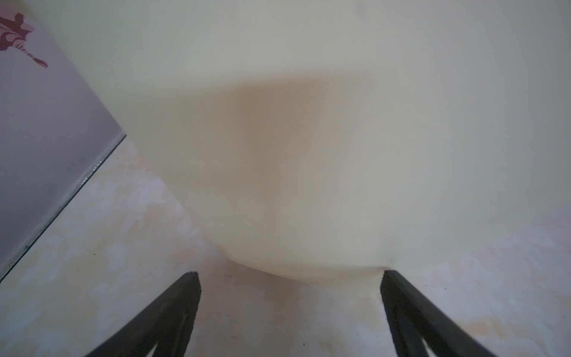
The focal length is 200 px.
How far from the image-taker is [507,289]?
166mm

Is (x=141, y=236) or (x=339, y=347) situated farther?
(x=141, y=236)

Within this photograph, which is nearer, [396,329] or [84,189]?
[396,329]

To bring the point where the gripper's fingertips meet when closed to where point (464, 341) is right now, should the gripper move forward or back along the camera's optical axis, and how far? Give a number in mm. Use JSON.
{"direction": "back", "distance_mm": 35}

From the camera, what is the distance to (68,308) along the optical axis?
0.483 ft

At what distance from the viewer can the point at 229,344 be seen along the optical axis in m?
0.138

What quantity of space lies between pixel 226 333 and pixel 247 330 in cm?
1.5

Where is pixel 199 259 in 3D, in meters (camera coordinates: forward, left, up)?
(0.172, 0.076, -0.072)

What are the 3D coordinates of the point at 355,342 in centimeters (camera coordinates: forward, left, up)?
(14.1, -4.7, -11.4)

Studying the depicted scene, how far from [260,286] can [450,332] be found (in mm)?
130

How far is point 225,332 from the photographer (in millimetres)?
142

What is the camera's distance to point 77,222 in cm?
19.0

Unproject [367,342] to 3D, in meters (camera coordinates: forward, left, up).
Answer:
(0.141, -0.056, -0.114)

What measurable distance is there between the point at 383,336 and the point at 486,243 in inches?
5.43

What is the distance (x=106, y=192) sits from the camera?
212 mm

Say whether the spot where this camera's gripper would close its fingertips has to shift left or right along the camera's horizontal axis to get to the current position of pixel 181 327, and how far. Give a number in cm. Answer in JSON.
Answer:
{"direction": "left", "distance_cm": 4.3}

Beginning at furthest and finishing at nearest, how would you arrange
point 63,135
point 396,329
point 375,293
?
point 63,135
point 375,293
point 396,329

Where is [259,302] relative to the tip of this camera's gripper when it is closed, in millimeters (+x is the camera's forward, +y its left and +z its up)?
(60, 22, -45)

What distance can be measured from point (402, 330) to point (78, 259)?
9.47 inches

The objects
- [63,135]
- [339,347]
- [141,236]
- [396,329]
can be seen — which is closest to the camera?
[396,329]

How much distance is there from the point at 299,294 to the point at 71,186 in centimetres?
29.9

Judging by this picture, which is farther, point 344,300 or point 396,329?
point 344,300

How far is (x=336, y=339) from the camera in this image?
141 mm

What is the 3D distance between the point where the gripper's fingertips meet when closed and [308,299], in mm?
78

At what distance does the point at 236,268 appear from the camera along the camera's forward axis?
0.555ft

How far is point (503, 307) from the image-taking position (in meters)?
0.158

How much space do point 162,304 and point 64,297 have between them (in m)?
0.155
